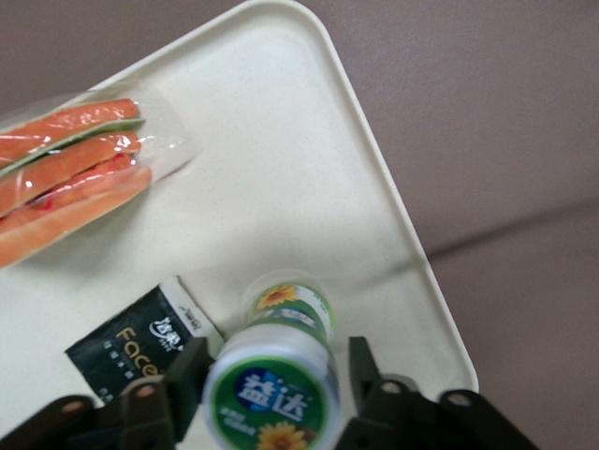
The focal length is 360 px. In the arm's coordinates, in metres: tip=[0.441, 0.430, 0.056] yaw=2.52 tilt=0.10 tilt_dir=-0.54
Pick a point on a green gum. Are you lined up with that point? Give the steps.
Green gum: at (273, 395)
Going straight down, the gripper lands at: (280, 349)
Offset right in the picture ≈ 0.001 m
Offset up in the picture ≈ -0.008 m
Picture right, in the arm's axes = (cos(yaw), sin(yaw)) = (cos(2.52), sin(2.52)) = (-0.813, 0.582)
Picture up, in the arm's axes = (-sin(yaw), cos(yaw)) = (-0.582, -0.813)
Move = offset right × picture right + offset up × picture up = 0.001 × (-0.813, 0.582) + (-0.008) × (-0.582, -0.813) = (0.004, 0.007) m
Target = tip + move = (0.441, 0.430) + (0.004, 0.007) = (0.445, 0.437) m
Distance to move = √(0.004² + 0.007²) = 0.008 m
Lined up (within 0.02 m)? 0.008 < 0.02, so yes
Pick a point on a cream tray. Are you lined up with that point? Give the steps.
Cream tray: at (309, 169)
Going straight down, the gripper lands at: (280, 349)
Offset right in the picture ≈ 0.008 m
Offset up in the picture ≈ 0.077 m
Picture right, in the arm's axes = (cos(yaw), sin(yaw)) = (cos(2.52), sin(2.52)) = (-0.813, 0.582)
Picture up, in the arm's axes = (-sin(yaw), cos(yaw)) = (-0.582, -0.813)
Move = offset right × picture right + offset up × picture up = 0.008 × (-0.813, 0.582) + 0.077 × (-0.582, -0.813) = (-0.051, -0.058) m
Target = tip + move = (0.441, 0.430) + (-0.051, -0.058) = (0.390, 0.372) m
Distance to move = √((-0.051)² + (-0.058)²) = 0.077 m
Lined up (within 0.02 m)? 0.077 ≥ 0.02, so no
